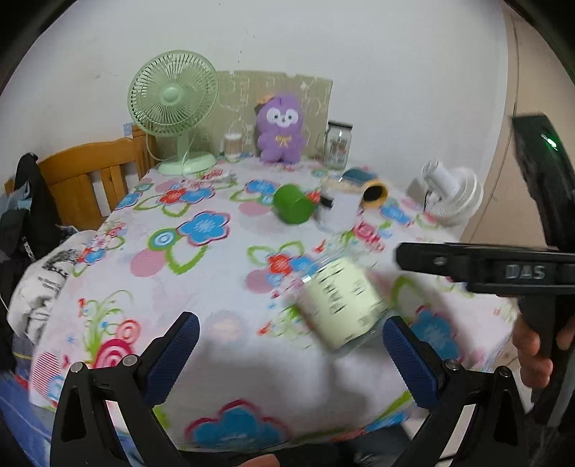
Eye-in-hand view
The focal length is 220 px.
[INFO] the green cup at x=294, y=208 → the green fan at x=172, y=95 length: 37.0 cm
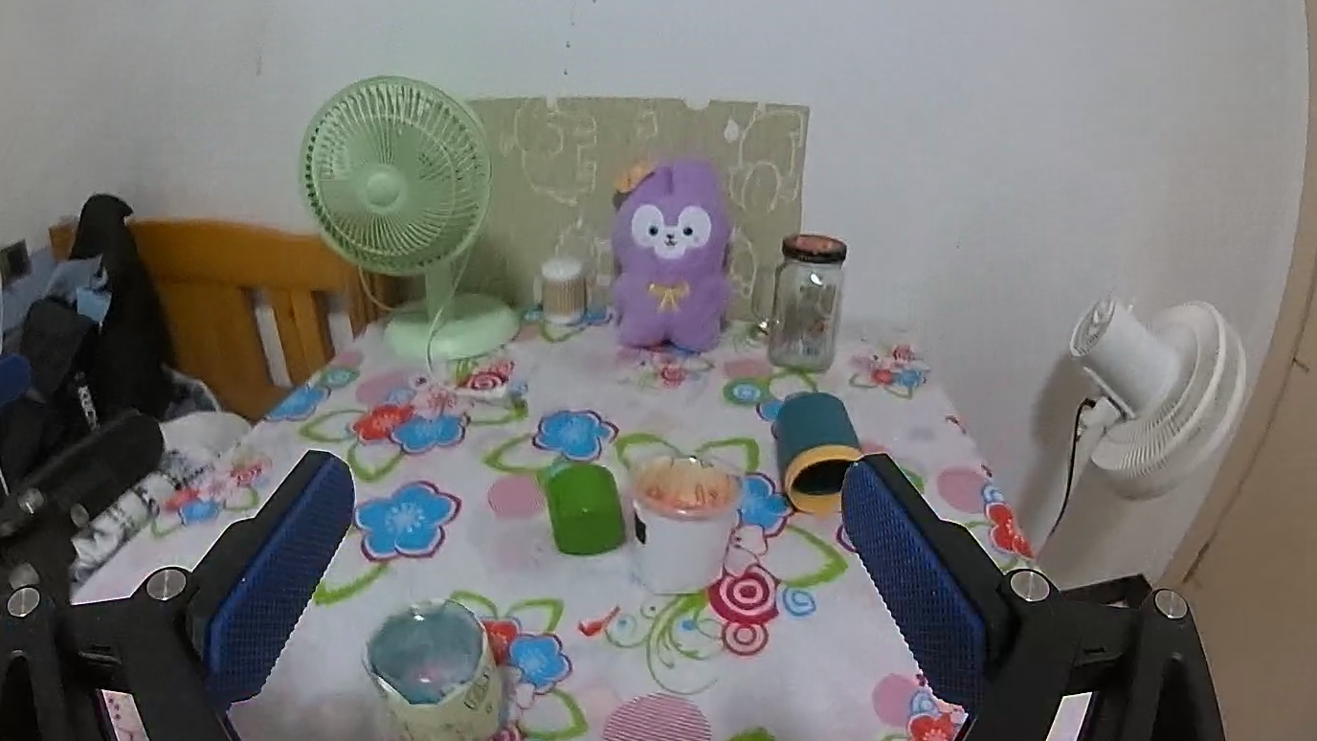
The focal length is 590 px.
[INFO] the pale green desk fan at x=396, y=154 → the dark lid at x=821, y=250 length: 44.2 cm
